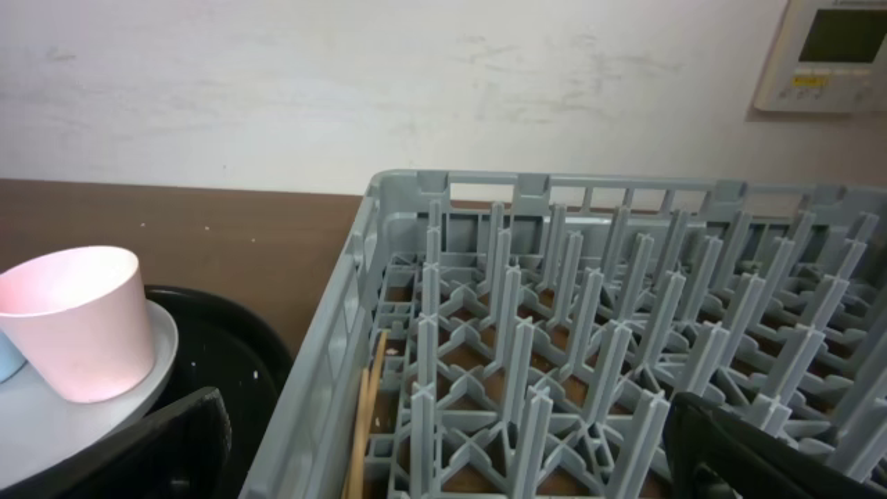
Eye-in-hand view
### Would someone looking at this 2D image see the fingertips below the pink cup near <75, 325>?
yes

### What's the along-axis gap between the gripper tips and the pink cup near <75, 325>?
~5.5 in

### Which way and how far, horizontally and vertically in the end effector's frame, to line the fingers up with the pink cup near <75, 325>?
left: 8.2 in, then down: 3.0 in

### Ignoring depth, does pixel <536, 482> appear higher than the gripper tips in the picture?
no

